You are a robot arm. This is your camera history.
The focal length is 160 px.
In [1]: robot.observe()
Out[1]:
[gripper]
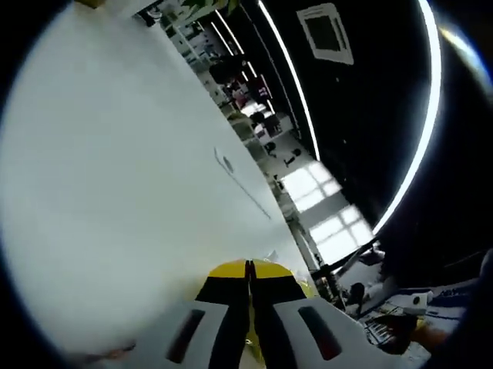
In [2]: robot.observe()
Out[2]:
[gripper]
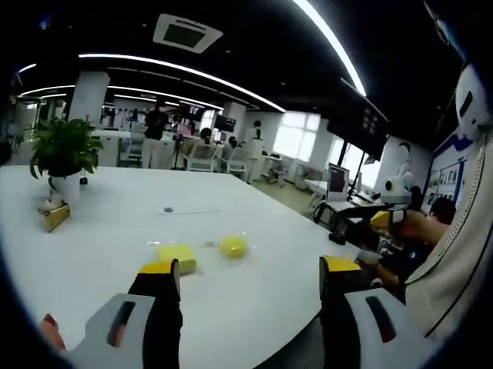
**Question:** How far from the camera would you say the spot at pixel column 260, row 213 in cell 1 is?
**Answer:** Roughly 41.2 cm.

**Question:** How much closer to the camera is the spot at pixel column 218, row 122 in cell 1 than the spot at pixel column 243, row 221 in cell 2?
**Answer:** 15.0 cm.

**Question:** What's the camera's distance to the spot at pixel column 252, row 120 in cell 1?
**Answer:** Roughly 243.1 cm.

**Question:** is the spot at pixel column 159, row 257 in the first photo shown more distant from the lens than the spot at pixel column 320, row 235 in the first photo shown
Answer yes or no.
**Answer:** No.

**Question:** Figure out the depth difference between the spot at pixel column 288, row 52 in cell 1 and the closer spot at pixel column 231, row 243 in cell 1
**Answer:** Roughly 268.9 cm.

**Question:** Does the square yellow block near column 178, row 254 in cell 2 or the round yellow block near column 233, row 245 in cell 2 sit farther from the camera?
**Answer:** The round yellow block.

